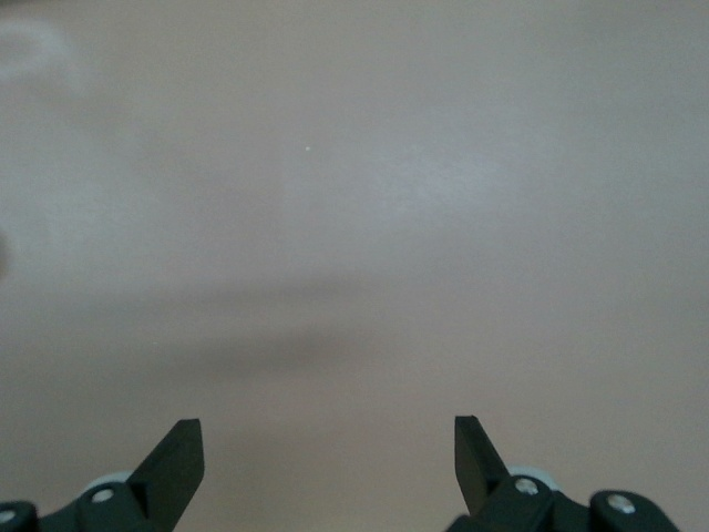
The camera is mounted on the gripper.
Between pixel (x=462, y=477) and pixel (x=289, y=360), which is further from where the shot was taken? Pixel (x=289, y=360).
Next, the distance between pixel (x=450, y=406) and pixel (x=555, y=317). 20.1 centimetres.
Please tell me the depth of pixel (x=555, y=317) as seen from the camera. 61.7 centimetres.
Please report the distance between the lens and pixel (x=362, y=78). 59.4 centimetres.
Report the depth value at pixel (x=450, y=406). 63.5 centimetres.
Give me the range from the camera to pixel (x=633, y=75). 57.9 centimetres.
